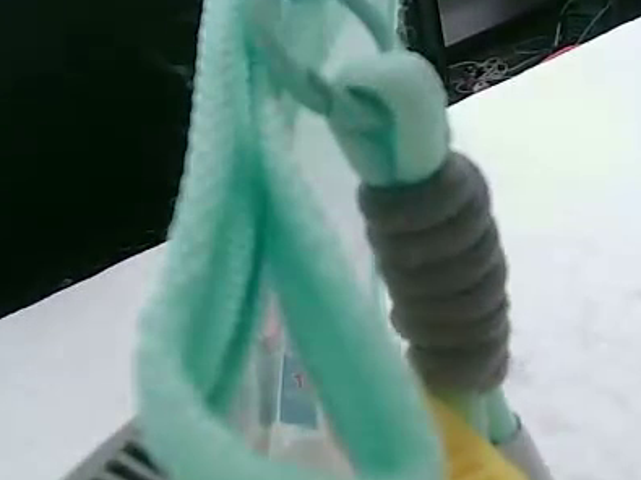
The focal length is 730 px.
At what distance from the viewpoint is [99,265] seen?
2.428 ft

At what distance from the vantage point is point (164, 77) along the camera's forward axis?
25.93 inches

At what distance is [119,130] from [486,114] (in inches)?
12.82

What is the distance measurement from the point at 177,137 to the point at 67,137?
0.11m

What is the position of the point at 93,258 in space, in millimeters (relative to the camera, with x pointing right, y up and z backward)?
(-227, -19, -735)

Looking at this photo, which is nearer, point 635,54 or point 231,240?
point 231,240

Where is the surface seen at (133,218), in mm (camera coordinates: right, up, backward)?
(-187, 22, -734)

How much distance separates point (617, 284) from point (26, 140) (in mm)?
484

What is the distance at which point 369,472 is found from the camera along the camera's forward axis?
0.397ft

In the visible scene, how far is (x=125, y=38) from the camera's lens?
60.7 centimetres

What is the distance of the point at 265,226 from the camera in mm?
126

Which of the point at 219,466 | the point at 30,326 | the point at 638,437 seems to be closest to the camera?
the point at 219,466

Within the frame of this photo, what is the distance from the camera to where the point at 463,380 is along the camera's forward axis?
0.15 m

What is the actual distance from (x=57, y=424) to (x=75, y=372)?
44 millimetres

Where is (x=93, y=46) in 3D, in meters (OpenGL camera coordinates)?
(-0.184, 0.158, -0.595)

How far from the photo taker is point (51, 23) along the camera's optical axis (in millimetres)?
560

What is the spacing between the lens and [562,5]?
105.09 inches

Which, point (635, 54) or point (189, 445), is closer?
point (189, 445)

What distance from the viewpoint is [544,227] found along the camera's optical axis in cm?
44.0

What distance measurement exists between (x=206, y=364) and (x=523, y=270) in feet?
1.04

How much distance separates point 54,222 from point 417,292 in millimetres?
610

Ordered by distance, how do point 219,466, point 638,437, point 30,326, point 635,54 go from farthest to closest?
point 635,54 > point 30,326 > point 638,437 > point 219,466

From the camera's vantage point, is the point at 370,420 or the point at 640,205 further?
the point at 640,205
